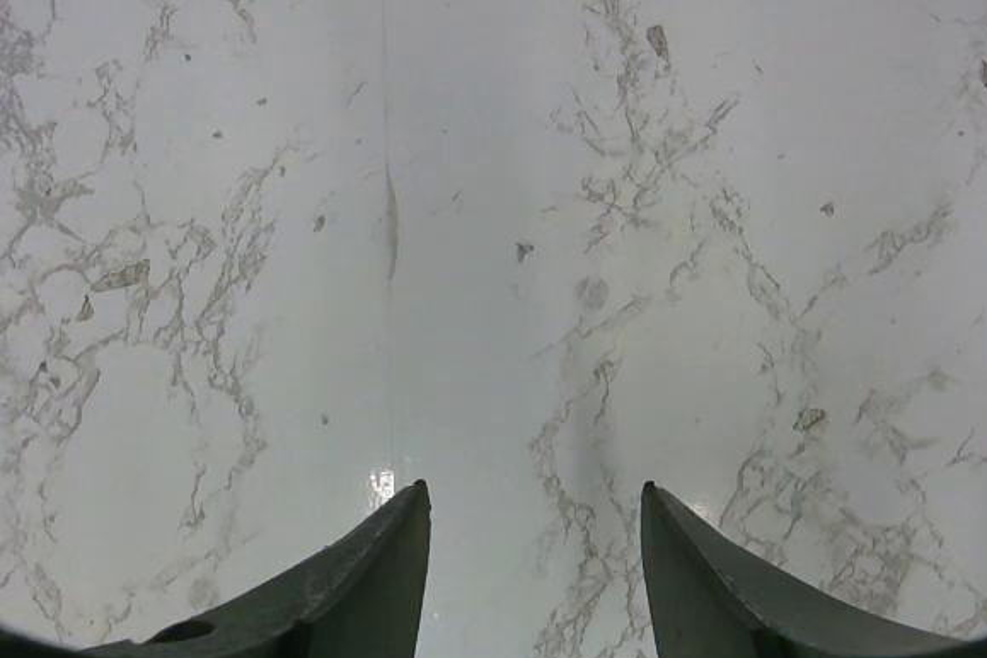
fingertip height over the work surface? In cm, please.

10.8

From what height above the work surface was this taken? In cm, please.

25.7

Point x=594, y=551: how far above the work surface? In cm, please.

0.0

